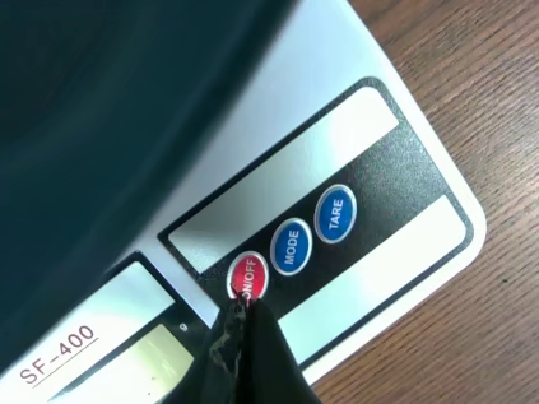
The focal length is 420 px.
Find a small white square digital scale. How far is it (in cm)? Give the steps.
Location: (320, 218)
Endpoints: (167, 198), (356, 349)
Span in the image = sqrt((356 - 167)^2 + (349 - 198)^2) = 242 px
Physical span ≈ 6.8 cm
Depth = focal length * physical span / span in the image = 420 * 6.8 / 242 = 11.8 cm
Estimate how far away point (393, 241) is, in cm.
11.3
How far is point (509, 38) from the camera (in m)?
0.13
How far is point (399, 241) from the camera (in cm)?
11.3
